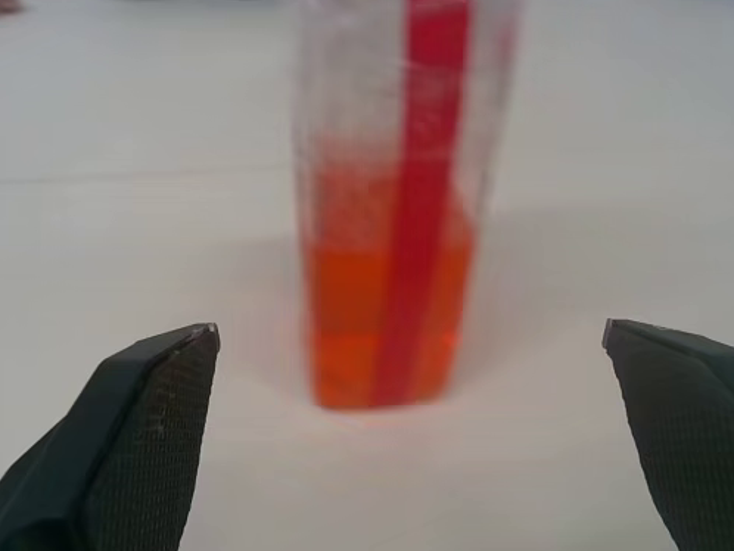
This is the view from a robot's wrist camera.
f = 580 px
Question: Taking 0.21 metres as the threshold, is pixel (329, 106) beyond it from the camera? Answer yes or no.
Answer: no

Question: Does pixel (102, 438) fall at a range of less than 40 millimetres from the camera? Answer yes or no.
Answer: no

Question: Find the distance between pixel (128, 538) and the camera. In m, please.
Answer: I'd estimate 0.07 metres.

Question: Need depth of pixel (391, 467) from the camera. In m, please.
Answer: Estimated at 0.15 metres.

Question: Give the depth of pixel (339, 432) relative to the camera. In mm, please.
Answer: I'd estimate 162 millimetres.

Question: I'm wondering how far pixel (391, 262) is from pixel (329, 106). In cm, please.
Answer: They're about 4 centimetres apart.

